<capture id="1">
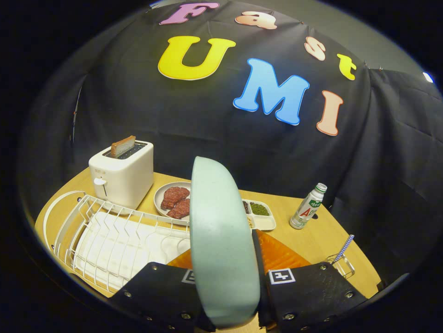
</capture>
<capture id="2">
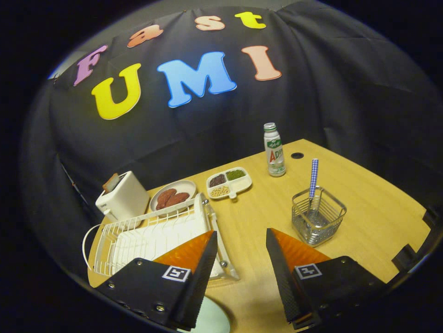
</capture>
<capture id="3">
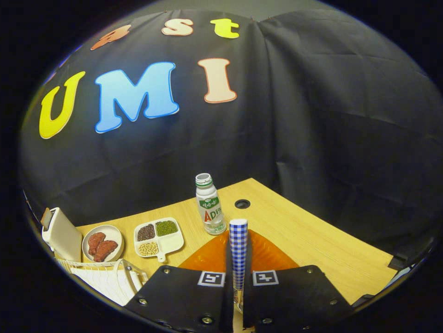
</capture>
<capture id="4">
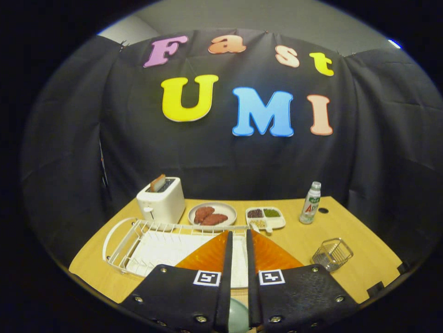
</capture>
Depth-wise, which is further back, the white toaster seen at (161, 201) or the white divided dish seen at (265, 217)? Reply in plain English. Of the two, the white toaster seen at (161, 201) and the white divided dish seen at (265, 217), the farther is the white divided dish.
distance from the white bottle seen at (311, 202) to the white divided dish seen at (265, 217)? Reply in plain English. Measured point to point, the white bottle seen at (311, 202) and the white divided dish seen at (265, 217) are 191mm apart.
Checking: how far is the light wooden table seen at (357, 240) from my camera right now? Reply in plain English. The z-distance from the camera to the light wooden table seen at (357, 240) is 306mm.
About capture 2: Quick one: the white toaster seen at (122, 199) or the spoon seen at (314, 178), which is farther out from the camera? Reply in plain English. Depth comparison of the spoon seen at (314, 178) and the white toaster seen at (122, 199): the farther is the white toaster.
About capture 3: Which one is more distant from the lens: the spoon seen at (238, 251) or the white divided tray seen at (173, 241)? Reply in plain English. Comparing how far the spoon seen at (238, 251) and the white divided tray seen at (173, 241) are from the camera, the farther is the white divided tray.
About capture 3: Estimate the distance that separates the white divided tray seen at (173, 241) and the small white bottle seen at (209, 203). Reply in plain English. The segment joining the white divided tray seen at (173, 241) and the small white bottle seen at (209, 203) has a length of 173mm.
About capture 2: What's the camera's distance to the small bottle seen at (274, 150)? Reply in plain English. The scene depth at the small bottle seen at (274, 150) is 424mm.
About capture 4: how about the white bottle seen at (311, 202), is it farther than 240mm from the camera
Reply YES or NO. YES
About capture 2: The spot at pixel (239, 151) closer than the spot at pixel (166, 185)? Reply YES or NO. NO
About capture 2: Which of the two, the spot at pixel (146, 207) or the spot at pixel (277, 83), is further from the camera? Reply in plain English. Comparing the spot at pixel (277, 83) and the spot at pixel (146, 207), the more distant object is the spot at pixel (277, 83).
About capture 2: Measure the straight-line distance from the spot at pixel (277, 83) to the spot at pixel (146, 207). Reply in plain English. The real-world distance between the spot at pixel (277, 83) and the spot at pixel (146, 207) is approximately 951mm.
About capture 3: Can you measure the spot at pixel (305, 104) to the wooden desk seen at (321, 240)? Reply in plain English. The actual distance between the spot at pixel (305, 104) and the wooden desk seen at (321, 240) is close to 685mm.
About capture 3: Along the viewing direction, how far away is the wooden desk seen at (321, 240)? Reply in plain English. Measured from the camera, the wooden desk seen at (321, 240) is 275mm away.
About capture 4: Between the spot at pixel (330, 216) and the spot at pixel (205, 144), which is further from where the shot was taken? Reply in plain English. Measured from the camera, the farther of the spot at pixel (205, 144) and the spot at pixel (330, 216) is the spot at pixel (205, 144).
